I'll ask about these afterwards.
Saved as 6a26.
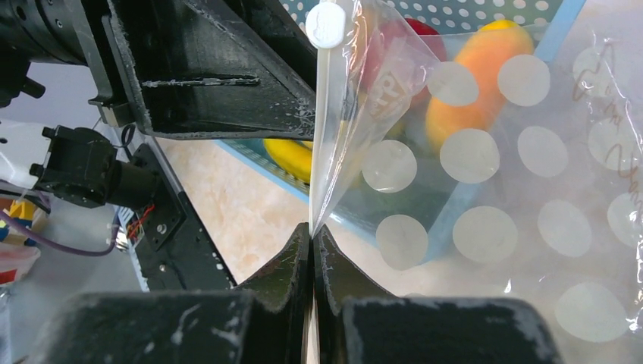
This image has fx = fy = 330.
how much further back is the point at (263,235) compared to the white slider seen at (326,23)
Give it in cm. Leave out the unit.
25.0

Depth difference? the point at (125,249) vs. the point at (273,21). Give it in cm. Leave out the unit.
35.4

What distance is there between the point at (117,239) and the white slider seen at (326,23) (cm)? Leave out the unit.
52.9

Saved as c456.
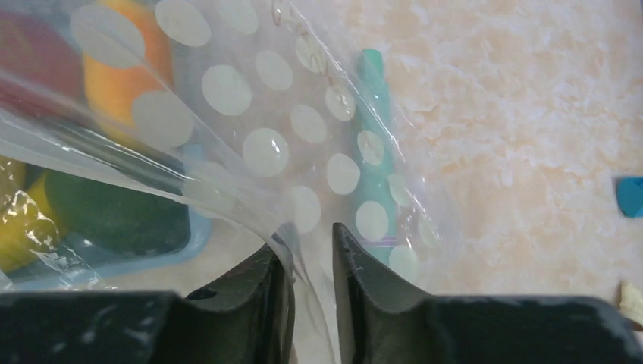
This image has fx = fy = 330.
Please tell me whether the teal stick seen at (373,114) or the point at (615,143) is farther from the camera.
point at (615,143)

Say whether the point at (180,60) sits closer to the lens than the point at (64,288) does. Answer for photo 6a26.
yes

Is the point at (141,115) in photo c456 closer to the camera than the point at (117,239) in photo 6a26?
yes

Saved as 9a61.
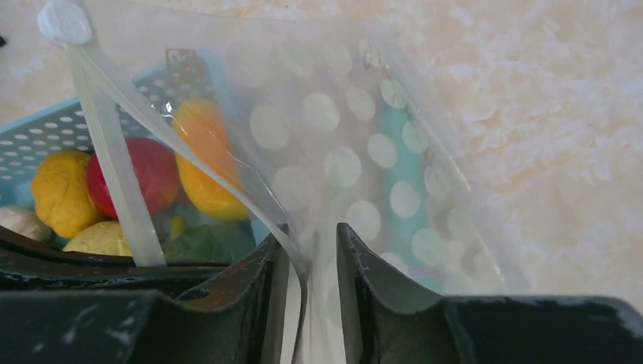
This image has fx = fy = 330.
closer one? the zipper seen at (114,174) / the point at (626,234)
zipper seen at (114,174)

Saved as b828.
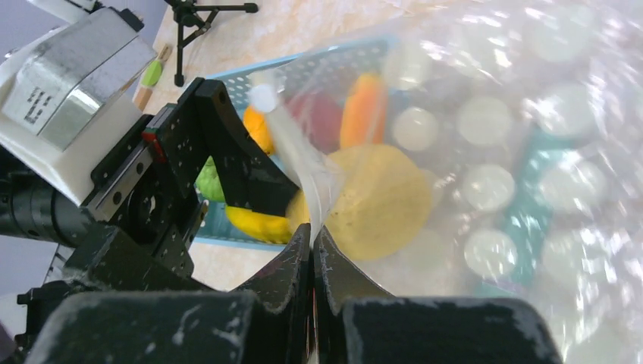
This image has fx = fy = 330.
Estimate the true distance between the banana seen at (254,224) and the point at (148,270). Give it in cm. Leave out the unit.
24.6

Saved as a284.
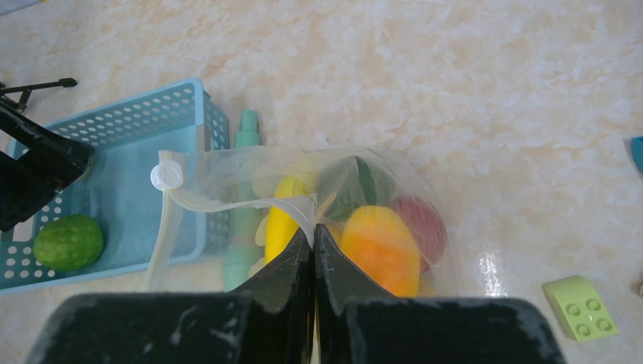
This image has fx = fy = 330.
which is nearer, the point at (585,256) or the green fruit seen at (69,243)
point at (585,256)

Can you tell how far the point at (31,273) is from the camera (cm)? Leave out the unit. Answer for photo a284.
41.7

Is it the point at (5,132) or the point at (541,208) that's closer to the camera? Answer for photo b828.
point at (5,132)

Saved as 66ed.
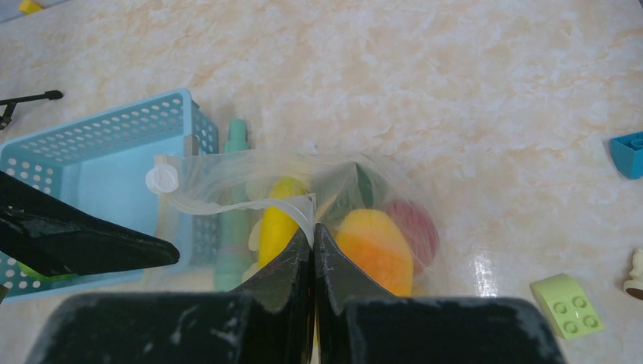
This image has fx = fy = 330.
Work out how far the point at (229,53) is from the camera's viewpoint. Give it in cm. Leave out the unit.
48.5

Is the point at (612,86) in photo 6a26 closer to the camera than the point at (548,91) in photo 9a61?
yes

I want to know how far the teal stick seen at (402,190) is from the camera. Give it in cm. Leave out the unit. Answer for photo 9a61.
29.2

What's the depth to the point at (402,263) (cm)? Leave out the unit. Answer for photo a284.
23.4

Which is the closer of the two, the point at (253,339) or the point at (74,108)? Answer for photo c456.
point at (253,339)

